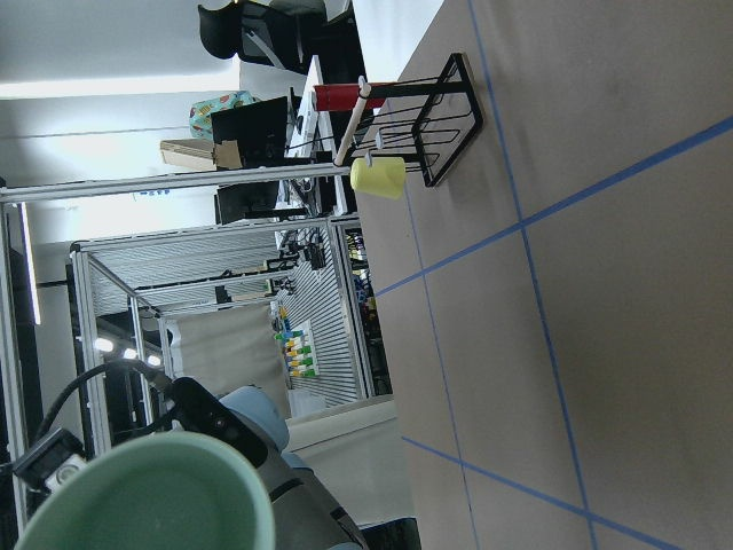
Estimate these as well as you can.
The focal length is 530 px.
* **the spot at pixel <679, 47> depth estimate:** 476 millimeters.
* **the spot at pixel <385, 48> depth estimate:** 1240 millimeters.
* **the spot at pixel <514, 499> depth estimate:** 944 millimeters.
